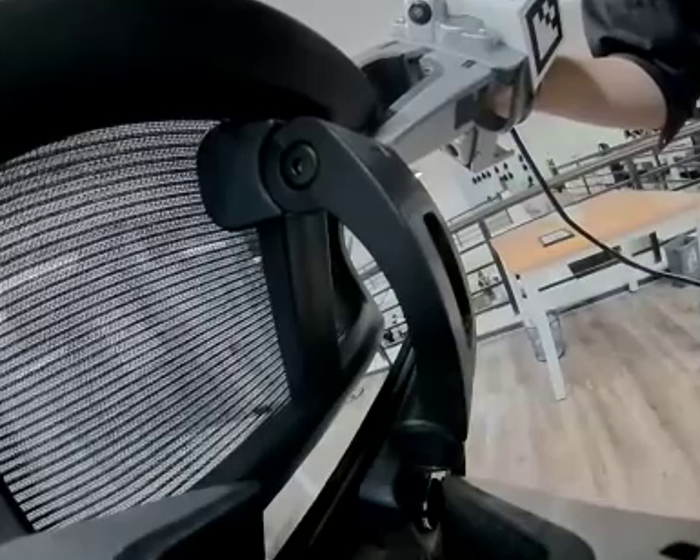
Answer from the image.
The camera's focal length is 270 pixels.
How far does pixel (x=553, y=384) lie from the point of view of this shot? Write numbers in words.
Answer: one hundred four centimetres
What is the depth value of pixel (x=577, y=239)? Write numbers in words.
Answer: ninety-five centimetres
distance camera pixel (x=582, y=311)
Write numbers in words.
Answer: one hundred fifty-eight centimetres
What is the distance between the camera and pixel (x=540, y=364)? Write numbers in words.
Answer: one hundred thirty-four centimetres
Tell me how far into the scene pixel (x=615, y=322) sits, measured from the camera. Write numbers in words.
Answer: one hundred twenty-seven centimetres
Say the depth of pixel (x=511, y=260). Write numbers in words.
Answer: one hundred sixteen centimetres
